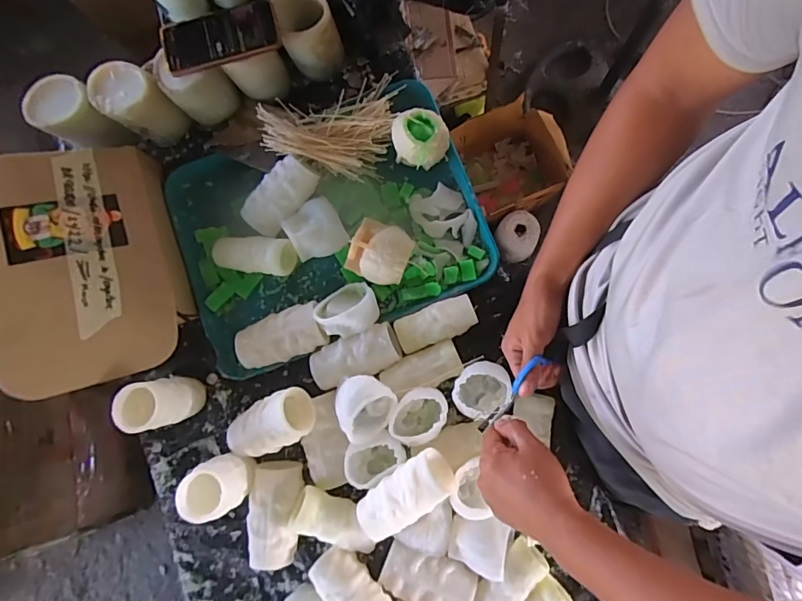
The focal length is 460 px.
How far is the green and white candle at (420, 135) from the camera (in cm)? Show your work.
Edge pixels: (419, 108), (419, 168)
Real size ~ 8.7 cm
Size in pixels = 168 - 108 = 60 px
Depth = focal length * real size / size in pixels = 460 * 8.7 / 60 = 66.7 cm
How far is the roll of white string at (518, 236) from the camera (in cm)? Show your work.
Edge pixels: (517, 209), (517, 263)
Real size ~ 15.1 cm
Size in pixels = 263 - 209 = 54 px
Depth = focal length * real size / size in pixels = 460 * 15.1 / 54 = 128.6 cm
